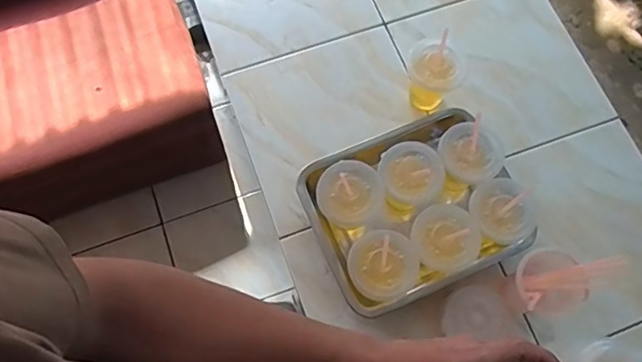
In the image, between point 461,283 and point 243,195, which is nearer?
point 461,283

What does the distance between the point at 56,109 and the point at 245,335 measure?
3.309 ft

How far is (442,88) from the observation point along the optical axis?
793 mm

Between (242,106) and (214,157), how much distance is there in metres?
0.664

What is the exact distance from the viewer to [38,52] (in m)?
1.268

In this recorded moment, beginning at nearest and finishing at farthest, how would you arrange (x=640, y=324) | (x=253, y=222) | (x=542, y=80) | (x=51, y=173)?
(x=640, y=324) < (x=542, y=80) < (x=51, y=173) < (x=253, y=222)

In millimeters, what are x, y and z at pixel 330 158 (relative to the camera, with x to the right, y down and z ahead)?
(15, -35, 809)

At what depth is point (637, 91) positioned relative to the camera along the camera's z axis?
1939 millimetres

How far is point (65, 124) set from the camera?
1221 mm

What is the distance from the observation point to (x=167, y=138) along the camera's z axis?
1.254 meters

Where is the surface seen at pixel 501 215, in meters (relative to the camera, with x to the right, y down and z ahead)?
(0.247, 0.047, 0.728)

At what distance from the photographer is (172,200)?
1.519 m

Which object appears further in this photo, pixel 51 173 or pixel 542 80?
pixel 51 173

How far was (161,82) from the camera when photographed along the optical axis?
125.2 cm

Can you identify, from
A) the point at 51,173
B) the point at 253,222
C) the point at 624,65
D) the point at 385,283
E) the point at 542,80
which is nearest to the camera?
the point at 385,283

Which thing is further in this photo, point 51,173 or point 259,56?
point 51,173

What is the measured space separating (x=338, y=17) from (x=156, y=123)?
51.6 centimetres

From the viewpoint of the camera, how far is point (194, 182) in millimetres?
1533

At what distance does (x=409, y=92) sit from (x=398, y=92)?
0.019 meters

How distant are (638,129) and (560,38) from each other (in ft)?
3.845

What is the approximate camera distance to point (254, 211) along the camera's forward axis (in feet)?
4.909

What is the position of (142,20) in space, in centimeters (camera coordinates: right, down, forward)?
(-43.9, -39.4, 130.7)

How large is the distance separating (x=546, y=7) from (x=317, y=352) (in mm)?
794
